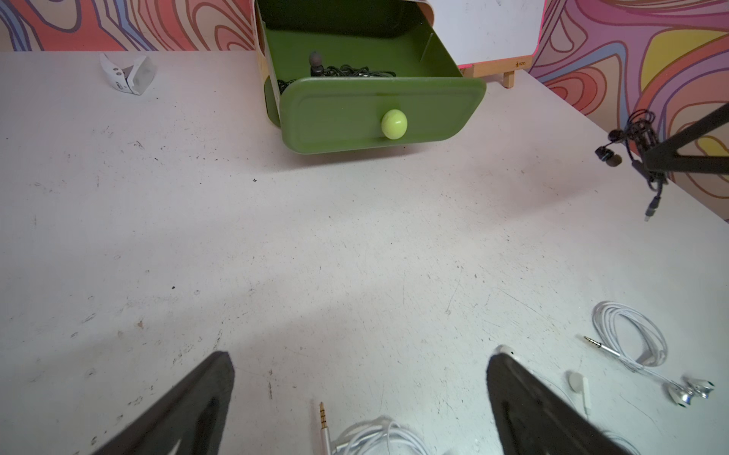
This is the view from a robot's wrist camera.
**Question:** Relative to the camera, where is the round light-green knob? Axes are x right, y down, z forward; units are cm.
**Answer:** (2.4, -8.5, 22.5)

